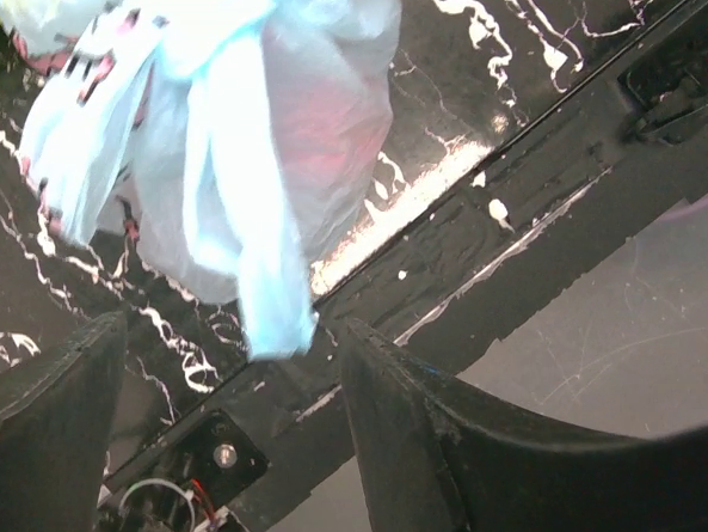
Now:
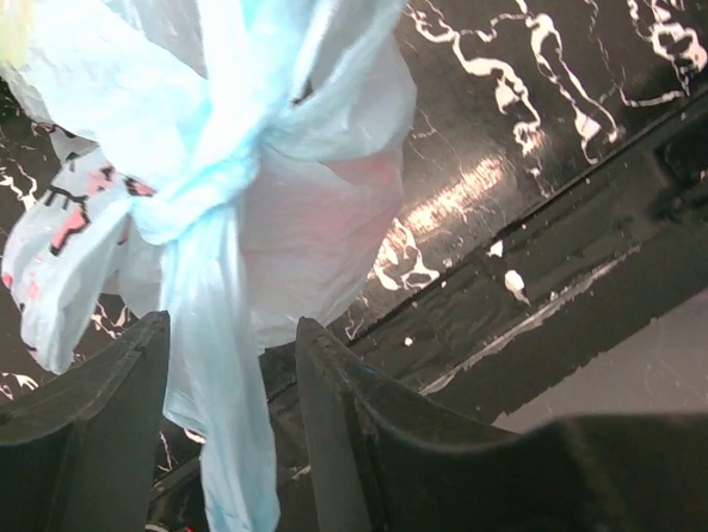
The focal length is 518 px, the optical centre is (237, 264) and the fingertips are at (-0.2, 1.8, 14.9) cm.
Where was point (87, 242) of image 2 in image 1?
[114, 82]
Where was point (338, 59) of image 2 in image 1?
out of view
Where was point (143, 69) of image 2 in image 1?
out of view
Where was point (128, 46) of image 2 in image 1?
out of view
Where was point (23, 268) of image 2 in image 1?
[44, 139]
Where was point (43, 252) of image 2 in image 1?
[66, 112]
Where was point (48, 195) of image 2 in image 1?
[64, 69]
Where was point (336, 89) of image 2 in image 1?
out of view
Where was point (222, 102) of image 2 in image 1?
out of view
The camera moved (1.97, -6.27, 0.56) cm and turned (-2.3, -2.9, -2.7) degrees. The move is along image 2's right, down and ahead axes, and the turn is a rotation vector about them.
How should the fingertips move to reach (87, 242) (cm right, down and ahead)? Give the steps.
Same point in image 1: (114, 82)
Lens distortion: small
With the camera's turn undone = (114, 82) rotated by (2.3, 2.9, 2.7) degrees = (149, 55)
Shift in y = 55 - 242 = -187 px
Pixels from centre = 55 - 264 = -209 px
Depth = (focal length × move down - pixels from centre × move ahead) / shift = (518 × (-6.27) - (-209) × 0.56) / (-187) = (-3247.86 - (-117.04)) / (-187) = -3130.82 / (-187) = 16.7 cm
Right of the camera = (x - centre x) × depth / focal length = (87 - 237) × 16.7 / 518 = -4.8 cm
Down from the camera = (y - centre y) × depth / focal length = (242 - 264) × 16.7 / 518 = -0.7 cm
From the fingertips = (right, down, depth) - fingertips = (-4.8, -0.7, 16.7) - (-0.2, 1.8, 14.9) = (-4.6, -2.5, 1.8) cm
Between the fingers? no
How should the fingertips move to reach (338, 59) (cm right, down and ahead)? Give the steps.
Same point in image 1: out of view, so can't triangulate
Depth ≈ 16.9 cm
Right of the camera = (x - centre x) × depth / focal length = (338 - 237) × 16.9 / 518 = 3.3 cm
Down from the camera = (y - centre y) × depth / focal length = (59 - 264) × 16.9 / 518 = -6.7 cm
From the fingertips = (right, down, depth) - fingertips = (3.3, -6.7, 16.9) - (-0.2, 1.8, 14.9) = (3.5, -8.5, 2.0) cm
Between the fingers? no
